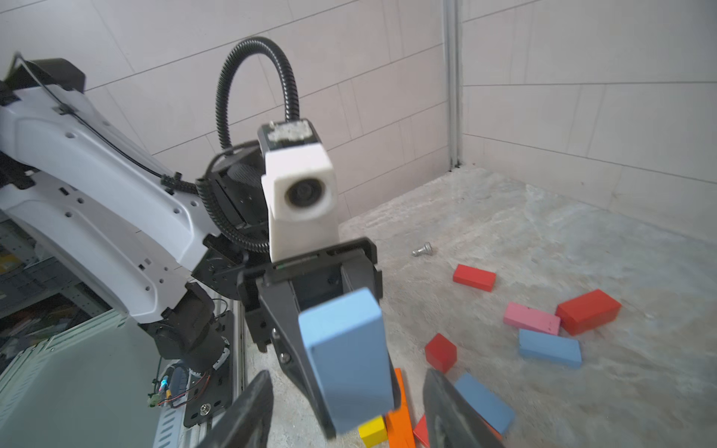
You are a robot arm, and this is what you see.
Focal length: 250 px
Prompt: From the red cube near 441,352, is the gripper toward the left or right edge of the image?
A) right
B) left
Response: B

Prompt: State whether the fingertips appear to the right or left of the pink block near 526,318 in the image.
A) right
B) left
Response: B

